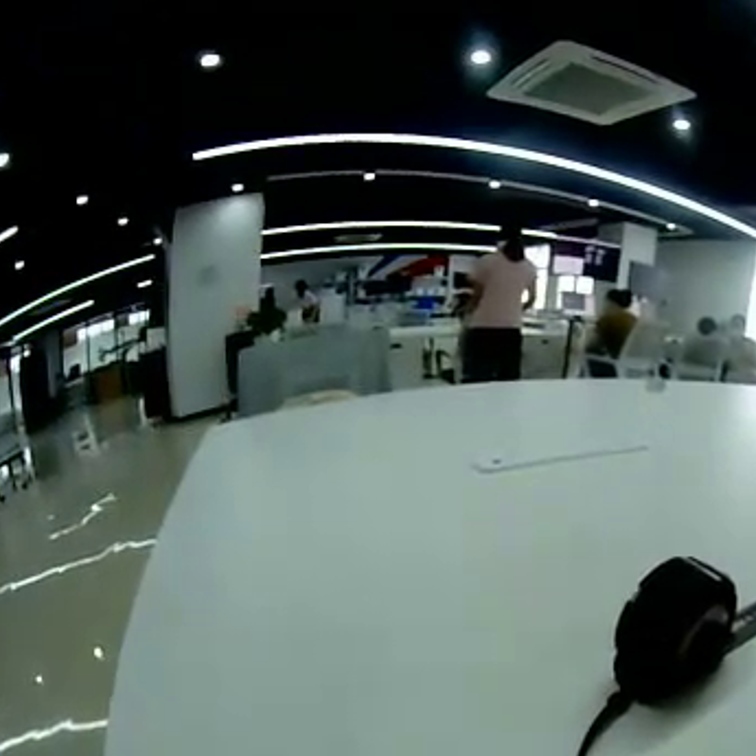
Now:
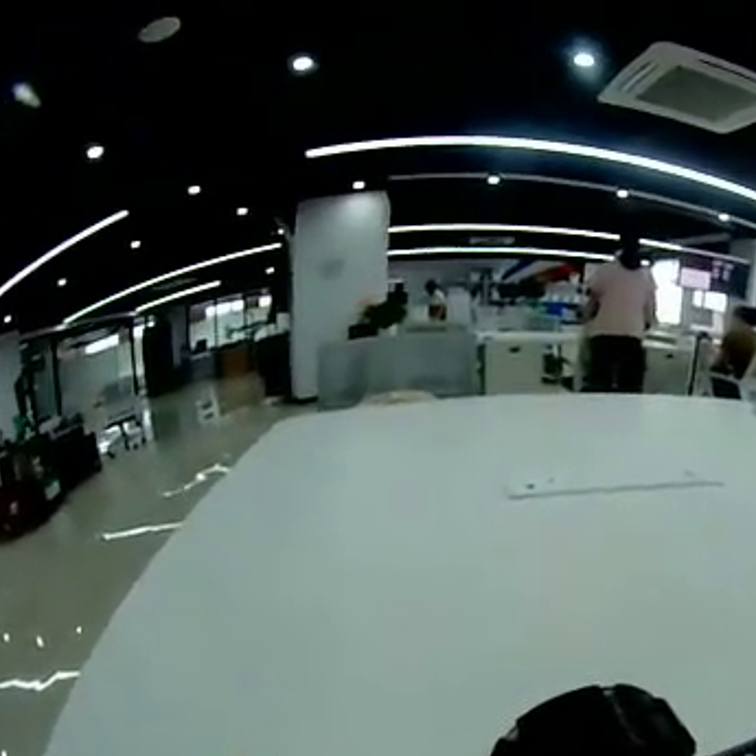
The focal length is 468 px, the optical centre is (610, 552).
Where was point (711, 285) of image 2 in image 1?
[584, 271]
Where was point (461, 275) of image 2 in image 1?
[327, 275]
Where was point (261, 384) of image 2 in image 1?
[140, 406]
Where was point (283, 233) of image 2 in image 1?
[160, 242]
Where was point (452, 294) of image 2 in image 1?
[324, 295]
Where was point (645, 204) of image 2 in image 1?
[516, 194]
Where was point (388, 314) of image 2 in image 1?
[270, 319]
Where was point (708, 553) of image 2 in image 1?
[661, 499]
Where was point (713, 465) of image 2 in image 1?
[634, 435]
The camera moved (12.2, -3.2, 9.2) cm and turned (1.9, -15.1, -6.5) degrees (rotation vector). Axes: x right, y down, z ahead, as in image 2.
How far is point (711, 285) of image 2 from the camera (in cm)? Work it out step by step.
In image 1: (584, 271)
Lens distortion: too large to triangulate
Estimated depth ≈ 344.1 cm
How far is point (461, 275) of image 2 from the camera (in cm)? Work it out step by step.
In image 1: (327, 275)
Lens distortion: too large to triangulate
Estimated depth ≈ 533.0 cm
